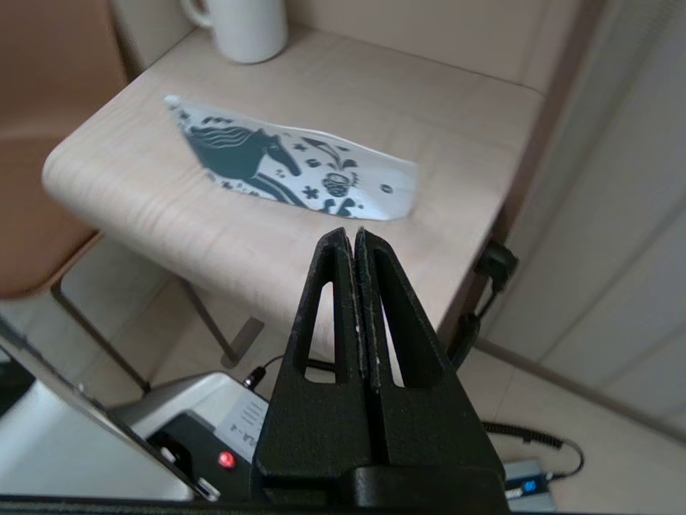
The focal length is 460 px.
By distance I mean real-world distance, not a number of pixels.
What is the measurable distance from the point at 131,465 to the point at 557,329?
0.744 m

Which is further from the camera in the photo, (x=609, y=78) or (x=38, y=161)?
(x=38, y=161)

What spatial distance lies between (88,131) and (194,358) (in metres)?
0.817

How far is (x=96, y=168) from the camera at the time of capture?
1.617 ft

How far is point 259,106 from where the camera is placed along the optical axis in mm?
530

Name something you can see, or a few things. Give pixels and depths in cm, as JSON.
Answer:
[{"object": "power box", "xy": [524, 483], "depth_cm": 94.7}, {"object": "printed bag", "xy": [296, 169], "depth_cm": 39.5}]

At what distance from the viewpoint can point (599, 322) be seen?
2.509 ft

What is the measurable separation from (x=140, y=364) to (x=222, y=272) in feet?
3.150

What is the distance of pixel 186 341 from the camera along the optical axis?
1.236 meters

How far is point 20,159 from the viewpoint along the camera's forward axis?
0.973 metres

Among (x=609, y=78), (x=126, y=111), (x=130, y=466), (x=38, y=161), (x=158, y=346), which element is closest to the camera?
(x=130, y=466)

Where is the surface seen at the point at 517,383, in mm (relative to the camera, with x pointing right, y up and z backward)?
(398, -288, -1070)

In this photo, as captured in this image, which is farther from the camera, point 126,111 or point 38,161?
point 38,161

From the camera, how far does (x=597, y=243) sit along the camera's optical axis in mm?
625

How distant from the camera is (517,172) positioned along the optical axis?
436 millimetres

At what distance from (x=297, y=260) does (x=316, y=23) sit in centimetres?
37.6

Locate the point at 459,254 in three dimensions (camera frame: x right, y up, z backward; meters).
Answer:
(0.098, 0.002, -0.394)

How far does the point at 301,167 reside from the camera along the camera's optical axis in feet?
1.281
